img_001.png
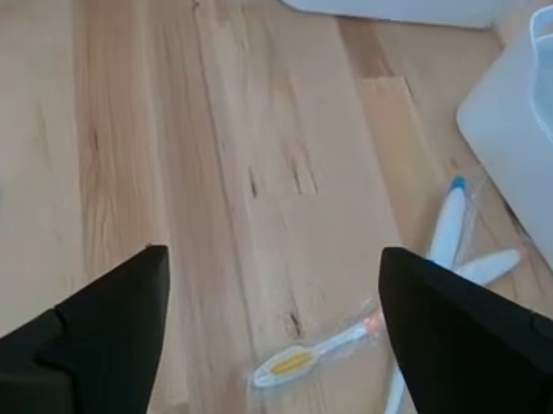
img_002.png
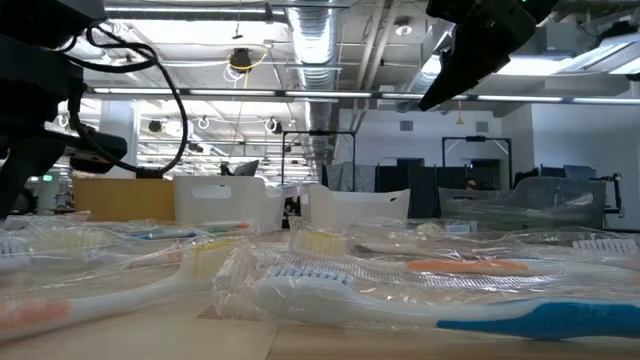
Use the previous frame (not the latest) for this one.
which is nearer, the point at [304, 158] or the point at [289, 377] the point at [289, 377]
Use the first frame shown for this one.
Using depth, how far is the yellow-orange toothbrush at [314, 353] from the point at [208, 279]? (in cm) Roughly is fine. 6 cm
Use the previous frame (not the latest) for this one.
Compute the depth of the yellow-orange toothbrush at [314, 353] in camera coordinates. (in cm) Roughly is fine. 26 cm
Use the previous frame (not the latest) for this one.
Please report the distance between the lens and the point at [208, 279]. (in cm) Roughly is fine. 26 cm
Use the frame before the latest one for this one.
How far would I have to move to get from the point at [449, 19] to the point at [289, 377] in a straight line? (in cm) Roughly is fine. 27 cm
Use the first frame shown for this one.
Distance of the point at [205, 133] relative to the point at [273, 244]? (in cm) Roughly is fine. 7 cm
